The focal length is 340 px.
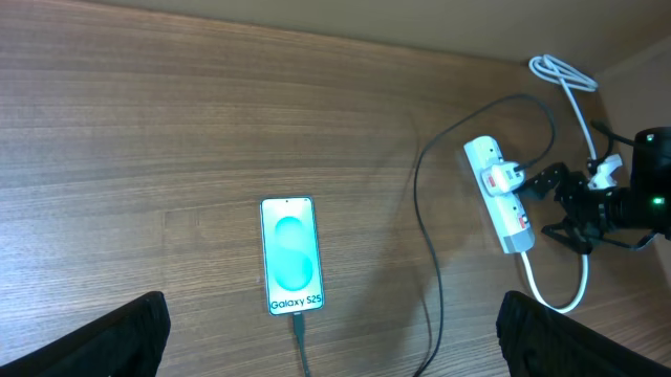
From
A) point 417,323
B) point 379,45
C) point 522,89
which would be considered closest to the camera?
point 417,323

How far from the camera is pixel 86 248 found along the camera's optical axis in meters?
0.364

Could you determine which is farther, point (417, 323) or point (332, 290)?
point (417, 323)

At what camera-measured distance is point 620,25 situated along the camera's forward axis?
66.4 cm

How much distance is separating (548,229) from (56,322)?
0.706m

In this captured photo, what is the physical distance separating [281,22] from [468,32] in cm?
34.2

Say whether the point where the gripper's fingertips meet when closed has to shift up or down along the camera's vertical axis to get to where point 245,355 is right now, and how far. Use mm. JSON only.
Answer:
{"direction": "down", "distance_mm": 159}

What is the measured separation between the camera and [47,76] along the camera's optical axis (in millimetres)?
397

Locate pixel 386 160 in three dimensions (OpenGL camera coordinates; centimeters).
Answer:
(7.9, 4.6, -54.1)

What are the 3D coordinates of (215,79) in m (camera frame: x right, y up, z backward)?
(-0.169, 0.155, -0.473)

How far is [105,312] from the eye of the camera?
1.164 feet

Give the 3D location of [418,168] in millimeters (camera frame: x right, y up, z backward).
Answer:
(136, 35, -560)

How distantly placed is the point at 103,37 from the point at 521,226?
0.683 meters

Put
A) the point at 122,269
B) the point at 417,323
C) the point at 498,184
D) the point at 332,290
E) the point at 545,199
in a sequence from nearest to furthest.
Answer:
the point at 122,269 → the point at 332,290 → the point at 417,323 → the point at 498,184 → the point at 545,199

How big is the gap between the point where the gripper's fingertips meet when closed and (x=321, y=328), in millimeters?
366

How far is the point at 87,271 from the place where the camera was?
0.359 m

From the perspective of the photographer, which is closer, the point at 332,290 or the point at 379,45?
the point at 332,290

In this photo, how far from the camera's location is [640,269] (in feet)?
2.299

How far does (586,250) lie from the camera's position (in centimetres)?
52.3

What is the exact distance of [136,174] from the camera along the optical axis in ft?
1.322

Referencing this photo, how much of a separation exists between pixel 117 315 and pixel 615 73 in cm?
106.8

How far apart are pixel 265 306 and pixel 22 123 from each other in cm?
34.4

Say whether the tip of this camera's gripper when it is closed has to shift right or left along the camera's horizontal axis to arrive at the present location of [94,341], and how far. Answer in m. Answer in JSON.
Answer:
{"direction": "left", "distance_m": 0.047}

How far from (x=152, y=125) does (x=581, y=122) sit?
860 millimetres

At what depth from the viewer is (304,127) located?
50.3 centimetres

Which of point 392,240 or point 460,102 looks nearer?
point 392,240

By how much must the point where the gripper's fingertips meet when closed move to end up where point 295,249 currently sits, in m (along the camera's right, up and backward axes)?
(-0.052, -0.044, -0.345)
